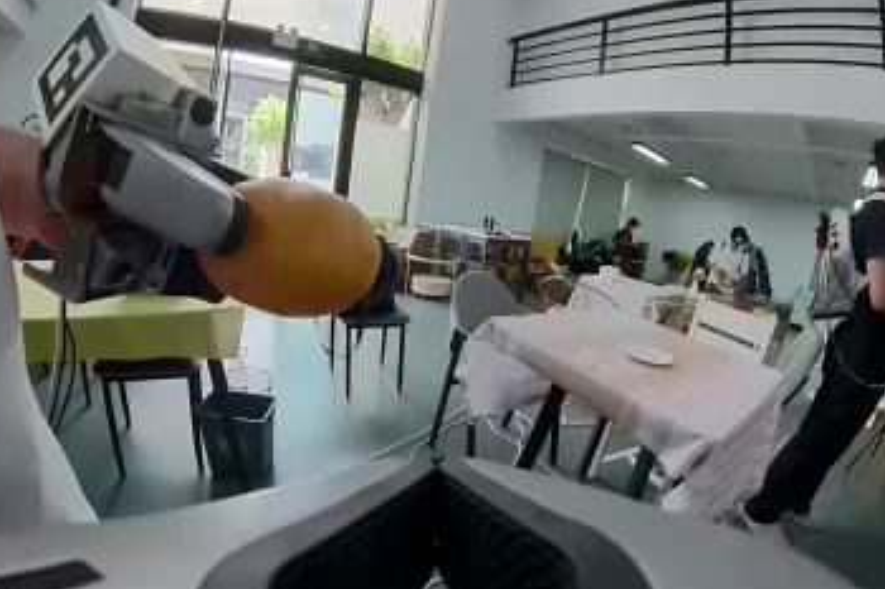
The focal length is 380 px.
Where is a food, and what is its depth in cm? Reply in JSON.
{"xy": [294, 246], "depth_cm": 14.3}
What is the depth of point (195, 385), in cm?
115.4
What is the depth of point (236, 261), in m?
0.144
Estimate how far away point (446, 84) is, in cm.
477.4
